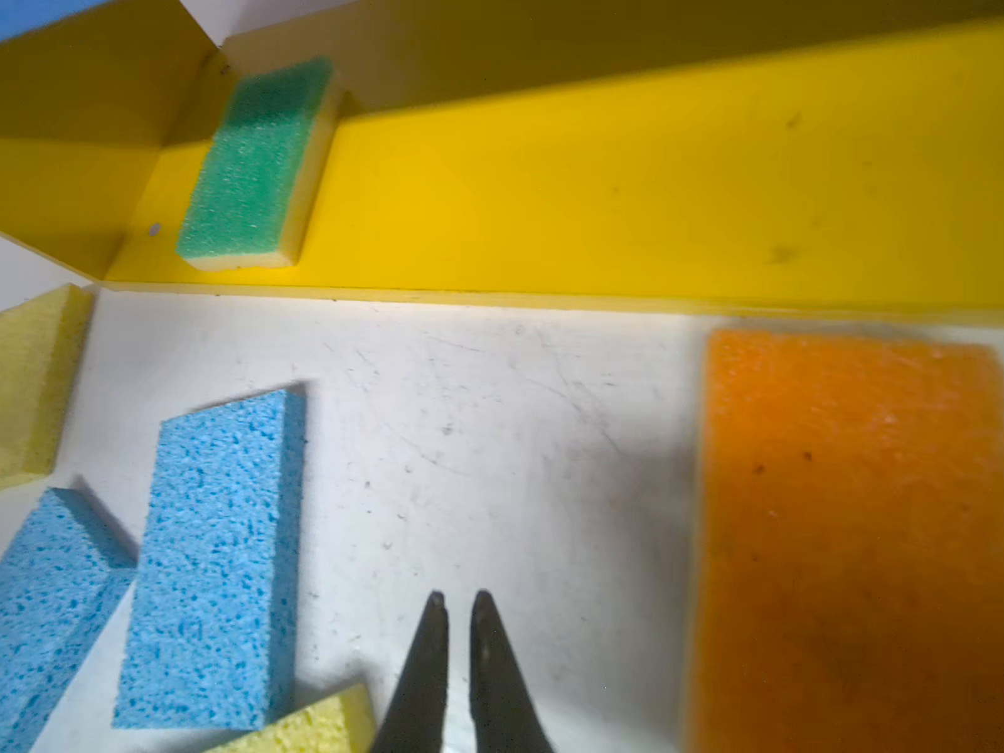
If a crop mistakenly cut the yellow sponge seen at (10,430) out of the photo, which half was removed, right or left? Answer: Left.
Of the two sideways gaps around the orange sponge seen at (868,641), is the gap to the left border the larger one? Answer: Yes.
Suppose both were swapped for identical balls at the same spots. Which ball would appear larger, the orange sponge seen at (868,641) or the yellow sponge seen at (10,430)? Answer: The orange sponge.
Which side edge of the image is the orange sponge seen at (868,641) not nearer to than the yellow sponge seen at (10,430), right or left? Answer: Left.
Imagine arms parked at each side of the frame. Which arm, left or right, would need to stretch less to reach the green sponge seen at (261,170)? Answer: Left.
